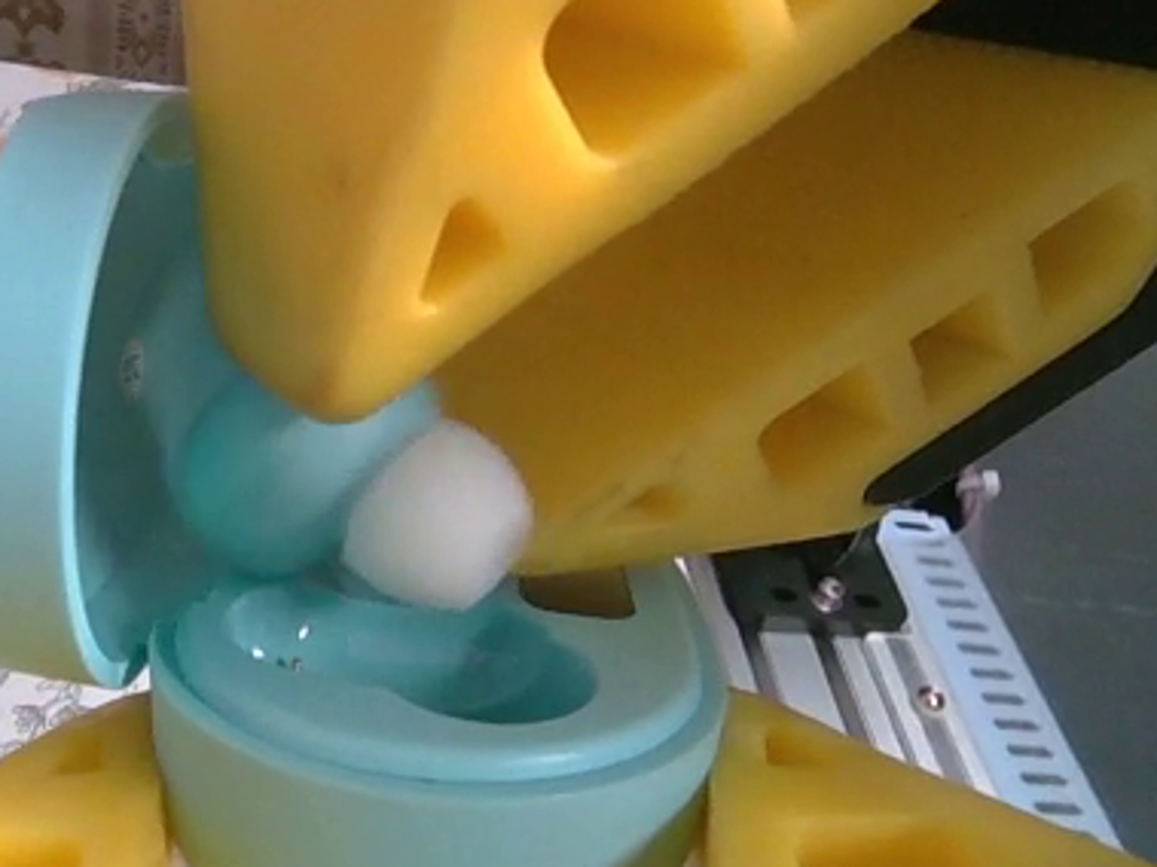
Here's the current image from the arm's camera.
If the camera rolled a full turn around its lens axis, which side of the image would the teal charging case near [401, 801] be on, left or right?
=> left
Is the horizontal gap from the teal charging case near [401, 801] to the right edge bigger than half the image width?
=> yes
